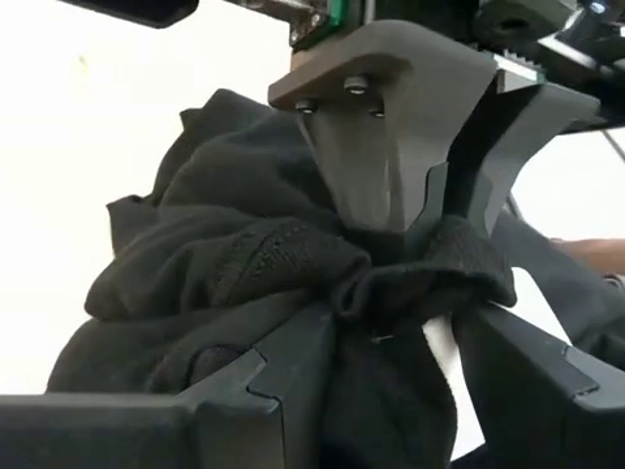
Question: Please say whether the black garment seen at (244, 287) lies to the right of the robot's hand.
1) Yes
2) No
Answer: 2

